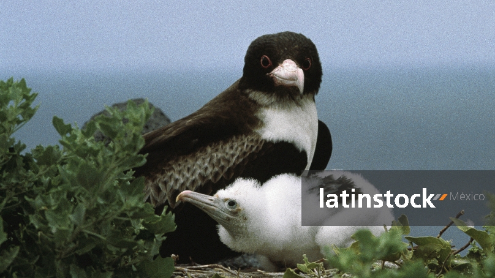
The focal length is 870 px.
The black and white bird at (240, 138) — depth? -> About 4.7 feet
